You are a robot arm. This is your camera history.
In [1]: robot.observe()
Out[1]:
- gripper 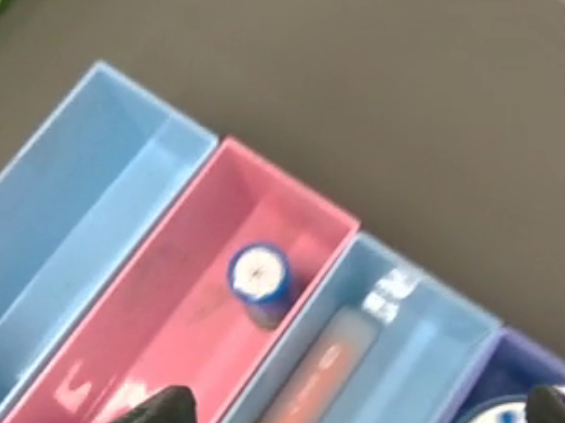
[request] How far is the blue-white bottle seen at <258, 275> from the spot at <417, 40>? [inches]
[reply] Roughly 7.3 inches.
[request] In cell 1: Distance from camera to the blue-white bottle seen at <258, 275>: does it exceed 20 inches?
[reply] Nope
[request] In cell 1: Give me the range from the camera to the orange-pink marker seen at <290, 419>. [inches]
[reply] The orange-pink marker seen at <290, 419> sits about 14.0 inches away.
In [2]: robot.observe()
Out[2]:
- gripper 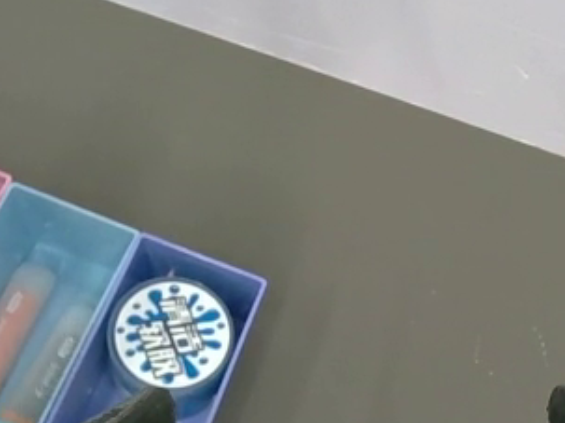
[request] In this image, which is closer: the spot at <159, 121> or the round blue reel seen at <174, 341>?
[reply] I'd say the round blue reel seen at <174, 341>.
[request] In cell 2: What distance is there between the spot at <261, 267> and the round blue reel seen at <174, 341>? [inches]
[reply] approx 4.5 inches
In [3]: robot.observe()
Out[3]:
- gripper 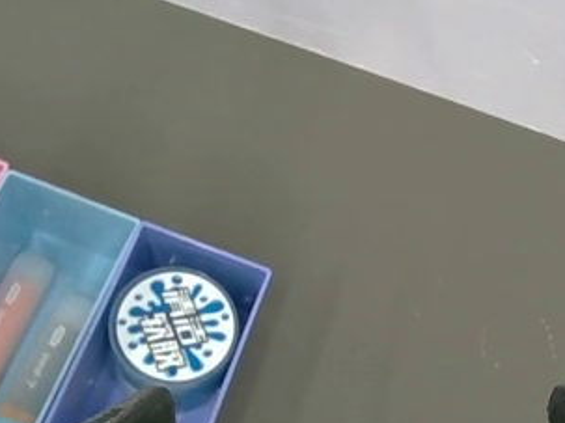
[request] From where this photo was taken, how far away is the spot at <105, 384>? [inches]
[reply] Close to 16.4 inches.
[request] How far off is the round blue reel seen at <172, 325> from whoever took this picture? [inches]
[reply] Close to 14.8 inches.
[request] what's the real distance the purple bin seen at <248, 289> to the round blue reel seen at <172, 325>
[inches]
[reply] It's about 2.1 inches.
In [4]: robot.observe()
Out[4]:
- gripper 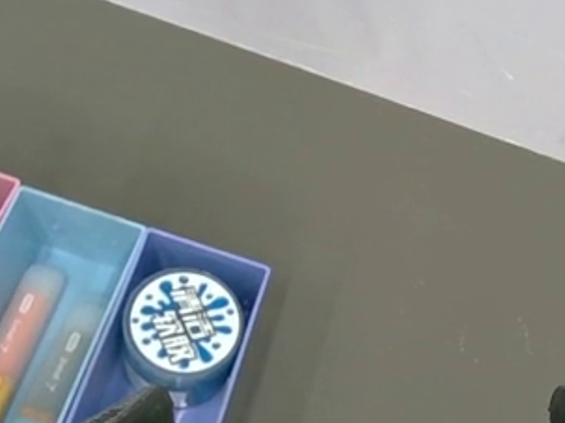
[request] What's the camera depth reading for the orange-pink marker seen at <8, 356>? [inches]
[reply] 17.5 inches or so.
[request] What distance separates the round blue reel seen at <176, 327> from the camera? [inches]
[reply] Looks like 16.0 inches.
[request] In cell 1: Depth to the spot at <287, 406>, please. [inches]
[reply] Maybe 14.1 inches.
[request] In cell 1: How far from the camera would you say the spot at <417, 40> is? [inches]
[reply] Its depth is about 16.8 inches.
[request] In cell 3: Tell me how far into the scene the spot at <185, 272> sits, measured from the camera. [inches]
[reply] Its depth is about 15.4 inches.
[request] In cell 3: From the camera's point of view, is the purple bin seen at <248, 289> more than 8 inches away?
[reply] Yep
